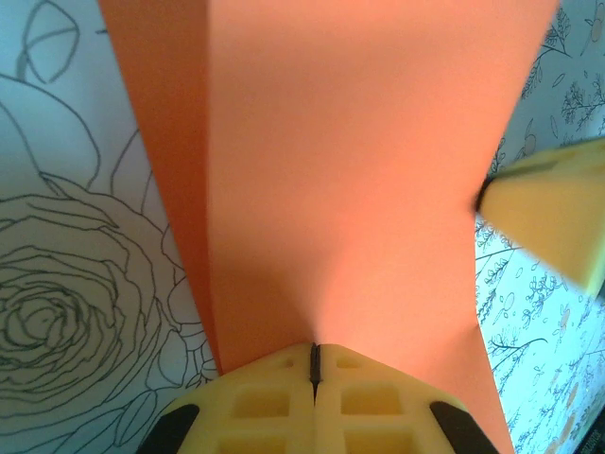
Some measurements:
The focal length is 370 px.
**Question:** how far forward must the claw go to be level with the orange sheet seen at column 350, row 189
**Answer:** Around 0.014 m forward.

**Question:** In the end effector frame, what up/down move lines me up with the orange sheet seen at column 350, row 189?
**Answer:** Looks like 0.041 m up.

